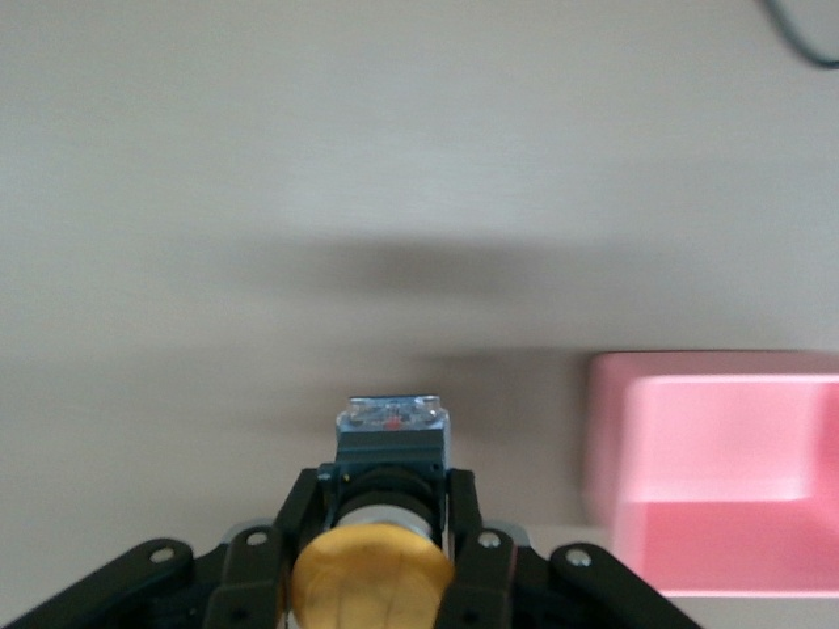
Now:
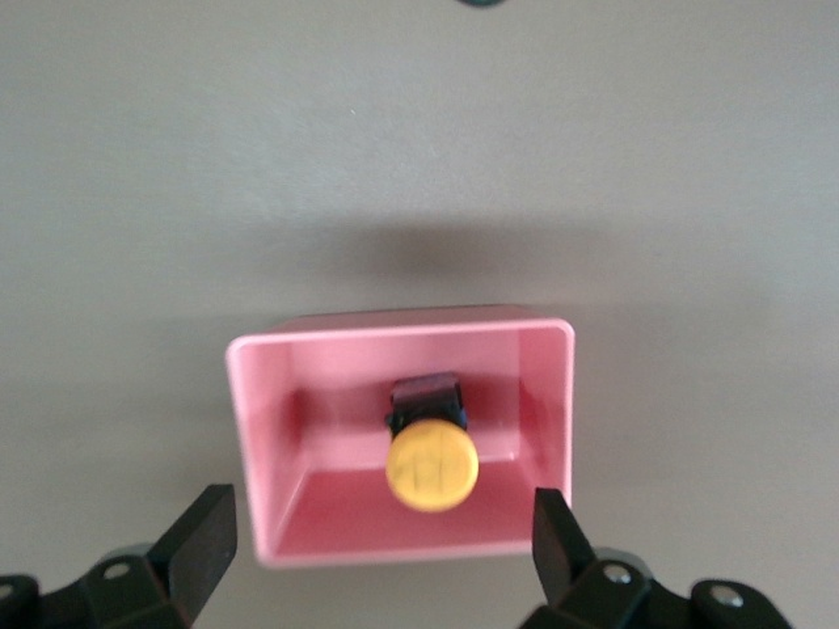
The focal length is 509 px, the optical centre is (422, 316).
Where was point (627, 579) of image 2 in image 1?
on the gripper
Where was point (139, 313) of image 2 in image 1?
[454, 336]
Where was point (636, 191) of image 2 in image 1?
out of view
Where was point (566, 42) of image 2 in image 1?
out of view
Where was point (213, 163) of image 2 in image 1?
[549, 197]
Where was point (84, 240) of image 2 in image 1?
[414, 263]
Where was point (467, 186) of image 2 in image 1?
[784, 233]
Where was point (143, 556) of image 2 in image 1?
on the gripper
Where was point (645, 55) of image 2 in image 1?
out of view
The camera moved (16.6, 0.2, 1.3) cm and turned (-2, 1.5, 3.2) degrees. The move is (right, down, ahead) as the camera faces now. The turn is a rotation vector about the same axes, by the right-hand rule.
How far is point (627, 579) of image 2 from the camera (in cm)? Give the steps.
Match in image 1: it moves with the camera, so can't triangulate
Depth ~ 10.2 cm
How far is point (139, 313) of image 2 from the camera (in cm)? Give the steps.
Match in image 1: (454, 336)
Lens distortion: small
Corrected for the turn = (454, 336) rotated by (2, -1.5, -3.2) degrees = (441, 317)
Disparity in x = 441 - 139 = 302 px
Pixels from centre = 441 - 422 = 19 px
Depth = (focal length * move right - pixels from centre * move ahead) / disparity = (509 * 16.6 - 19 * 1.3) / 302 = (8449.4 - 24.7) / 302 = 8424.7 / 302 = 27.9 cm
